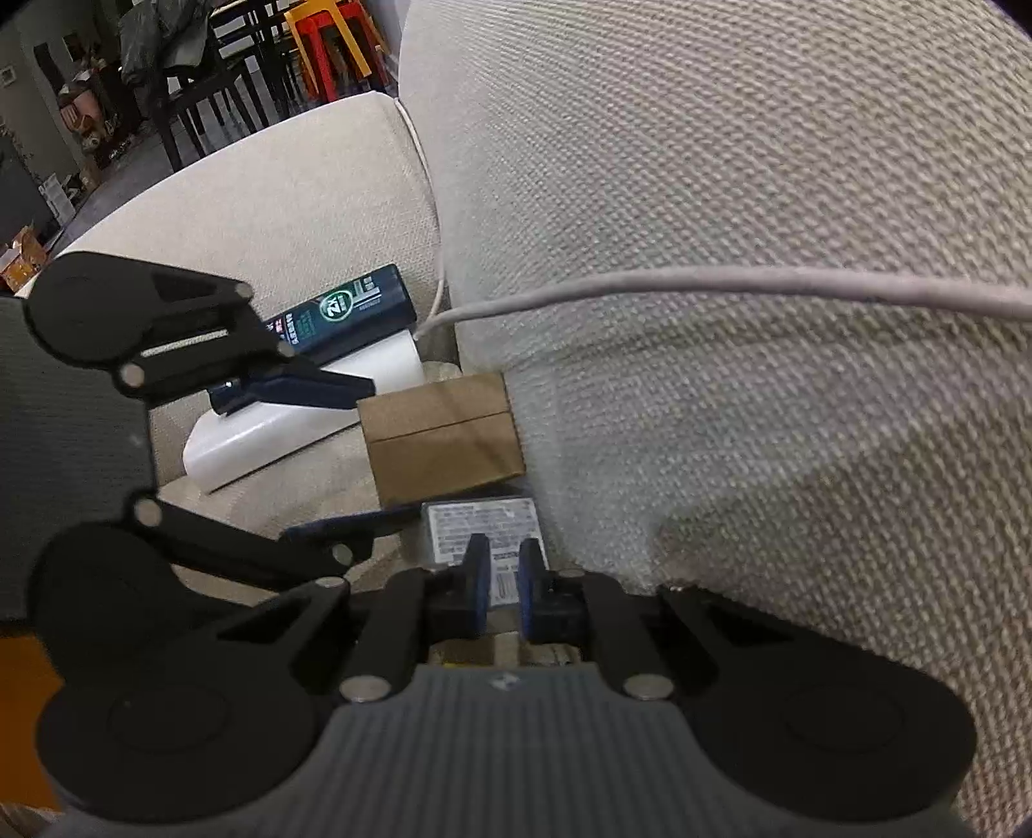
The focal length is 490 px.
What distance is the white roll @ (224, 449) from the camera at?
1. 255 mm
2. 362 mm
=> 1
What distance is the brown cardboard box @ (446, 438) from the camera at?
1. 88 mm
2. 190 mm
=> 2
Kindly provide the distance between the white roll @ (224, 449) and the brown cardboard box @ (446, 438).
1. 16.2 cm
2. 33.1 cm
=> 1
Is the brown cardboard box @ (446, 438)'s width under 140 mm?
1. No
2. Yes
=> 2
